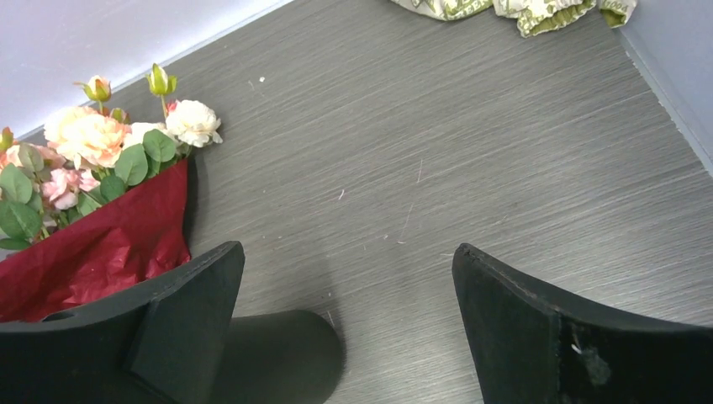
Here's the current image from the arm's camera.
> If the image is read out row by row starting from the top, is the vase at (286, 362) reached after the bouquet at (109, 244)?
yes
> Which direction, left or right, do you sweep the vase at (286, 362) to get it closer to the gripper, as the camera sees it?
right
> From the camera's view, which way would the vase at (286, 362) have to be slid to move it away from the gripper, right or left?
left
> If the picture were mirrored top-to-bottom, would the vase at (286, 362) then sit nearer the bottom edge than the bouquet at (109, 244)?
no
